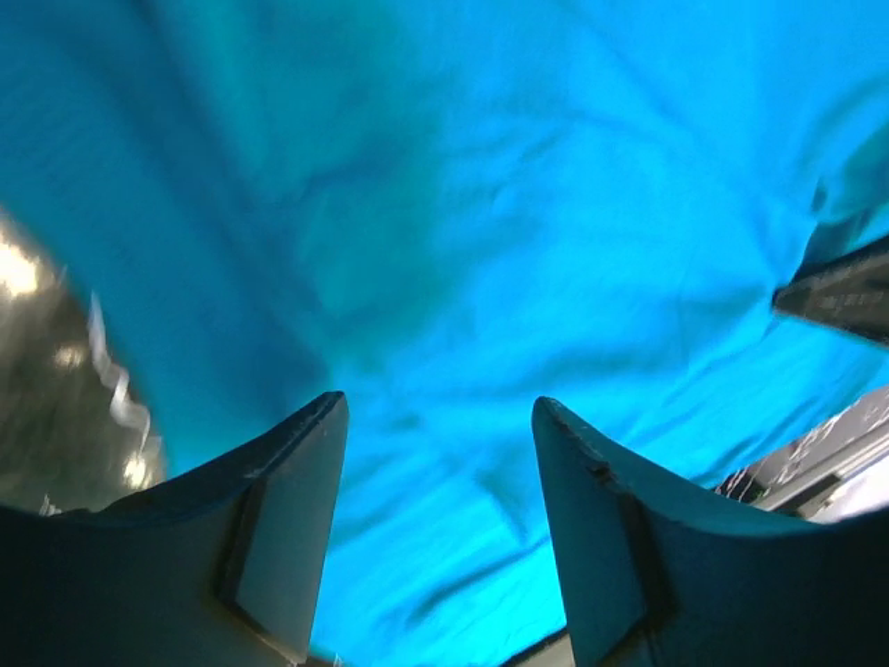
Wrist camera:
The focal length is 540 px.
Estimate how far the cloth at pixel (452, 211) sits to the left or right of the gripper tips. No need to be exact.
Right: 3 millimetres.
Tell me how much farther the gripper must advance to line up with the cloth. No need to be exact.
~33 millimetres.
